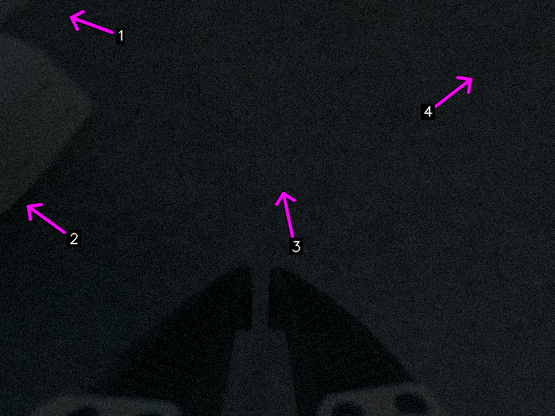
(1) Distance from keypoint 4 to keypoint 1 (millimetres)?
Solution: 155mm
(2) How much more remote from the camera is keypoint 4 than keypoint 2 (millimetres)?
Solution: 36mm
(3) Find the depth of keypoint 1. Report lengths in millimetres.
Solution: 138mm
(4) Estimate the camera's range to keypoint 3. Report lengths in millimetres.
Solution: 144mm
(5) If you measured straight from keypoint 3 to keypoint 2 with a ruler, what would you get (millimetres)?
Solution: 85mm
